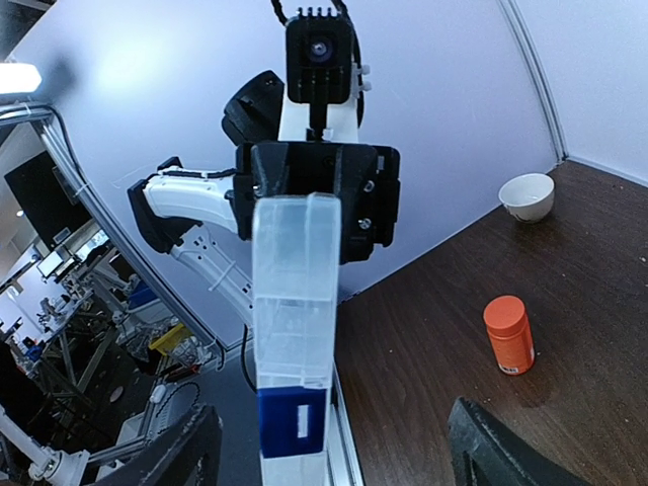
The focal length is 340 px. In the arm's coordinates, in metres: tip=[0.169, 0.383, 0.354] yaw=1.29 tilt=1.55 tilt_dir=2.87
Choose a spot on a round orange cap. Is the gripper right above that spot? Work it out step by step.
Round orange cap: pixel (504, 314)
Where the gripper would land: (334, 424)
Error right in the image ≈ 0.108 m
Error up in the image ≈ 0.228 m
Image right, in the arm's axes = (cos(yaw), sin(yaw)) = (cos(1.29), sin(1.29)) = (0.277, 0.961)
Image up, in the arm's axes = (-sin(yaw), cos(yaw)) = (-0.961, 0.277)
Move = error right · image right + error up · image up = 0.108 · (0.277, 0.961) + 0.228 · (-0.961, 0.277) = (-0.189, 0.167) m
New position = tip + move = (0.169, 0.383) + (-0.189, 0.167) = (-0.020, 0.550) m
Distance to move = √((-0.189)² + 0.167²) = 0.252 m
Lined up (within 0.02 m)? 0.252 ≥ 0.02, so no
